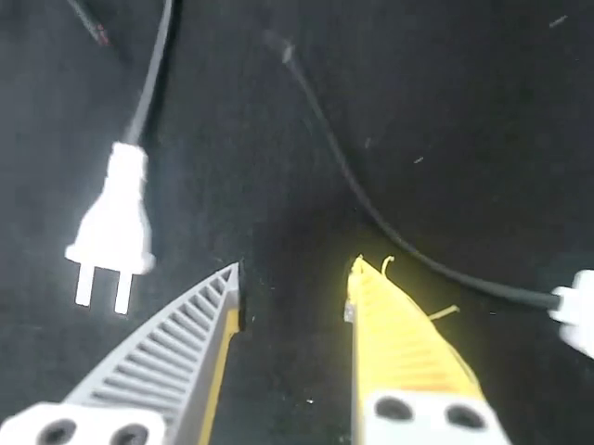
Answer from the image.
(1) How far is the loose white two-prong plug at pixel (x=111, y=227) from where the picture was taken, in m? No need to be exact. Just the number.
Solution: 0.13
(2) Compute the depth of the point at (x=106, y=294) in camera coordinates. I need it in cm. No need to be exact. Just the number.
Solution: 15
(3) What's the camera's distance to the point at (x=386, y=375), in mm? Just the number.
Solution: 84
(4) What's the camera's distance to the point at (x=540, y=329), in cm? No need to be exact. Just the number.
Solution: 15
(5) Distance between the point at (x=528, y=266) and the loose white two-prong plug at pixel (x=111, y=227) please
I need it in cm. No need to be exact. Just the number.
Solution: 14
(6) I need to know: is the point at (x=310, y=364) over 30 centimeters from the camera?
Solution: nope
